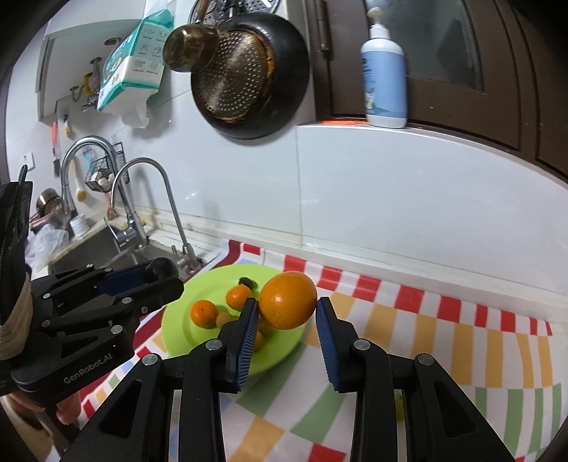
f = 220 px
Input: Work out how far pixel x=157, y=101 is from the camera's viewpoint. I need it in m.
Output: Roughly 0.375 metres.
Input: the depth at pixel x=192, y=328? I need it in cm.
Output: Roughly 28.5 centimetres.
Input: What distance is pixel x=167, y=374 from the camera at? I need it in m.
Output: Roughly 0.062 metres.
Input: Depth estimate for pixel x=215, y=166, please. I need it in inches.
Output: Roughly 15.6 inches.
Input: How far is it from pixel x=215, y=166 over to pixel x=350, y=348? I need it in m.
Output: Roughly 0.411 metres.
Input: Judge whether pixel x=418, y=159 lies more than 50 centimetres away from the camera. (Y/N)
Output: N.
